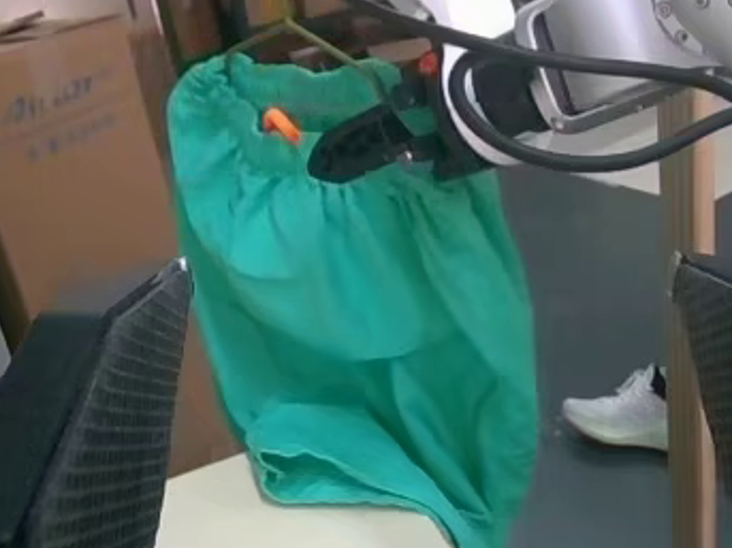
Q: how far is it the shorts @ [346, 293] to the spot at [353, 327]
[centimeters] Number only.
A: 2.0
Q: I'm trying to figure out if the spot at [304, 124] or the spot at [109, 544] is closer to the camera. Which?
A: spot at [109, 544]
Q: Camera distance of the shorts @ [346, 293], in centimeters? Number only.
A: 48.3
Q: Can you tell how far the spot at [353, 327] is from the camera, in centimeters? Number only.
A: 48.7
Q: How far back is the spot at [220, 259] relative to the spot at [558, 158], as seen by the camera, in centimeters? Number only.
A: 13.9
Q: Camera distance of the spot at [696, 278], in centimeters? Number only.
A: 10.2
